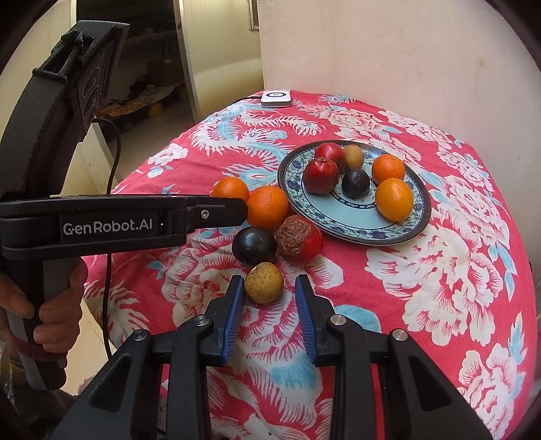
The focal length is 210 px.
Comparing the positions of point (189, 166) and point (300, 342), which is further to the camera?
point (189, 166)

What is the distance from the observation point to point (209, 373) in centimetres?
9.3

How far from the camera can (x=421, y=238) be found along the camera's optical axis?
0.144 metres

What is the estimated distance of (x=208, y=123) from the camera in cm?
32.3

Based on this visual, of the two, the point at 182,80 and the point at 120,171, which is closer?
the point at 120,171

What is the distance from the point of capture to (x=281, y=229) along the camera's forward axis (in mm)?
130

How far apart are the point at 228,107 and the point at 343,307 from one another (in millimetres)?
424

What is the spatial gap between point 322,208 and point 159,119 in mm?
2738

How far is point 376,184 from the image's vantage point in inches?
7.34

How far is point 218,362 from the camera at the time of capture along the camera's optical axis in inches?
2.47

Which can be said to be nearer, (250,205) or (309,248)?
(309,248)

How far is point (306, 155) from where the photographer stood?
0.213m

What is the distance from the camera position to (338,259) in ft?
0.456

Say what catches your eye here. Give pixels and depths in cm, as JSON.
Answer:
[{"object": "yellowish fruit", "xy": [264, 283], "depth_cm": 11.1}]

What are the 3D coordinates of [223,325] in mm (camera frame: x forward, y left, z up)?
(75, 19, -39)

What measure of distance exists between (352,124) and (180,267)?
327 mm

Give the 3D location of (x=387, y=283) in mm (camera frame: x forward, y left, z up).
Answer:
(124, -80, -38)

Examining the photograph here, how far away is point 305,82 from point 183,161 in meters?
0.370
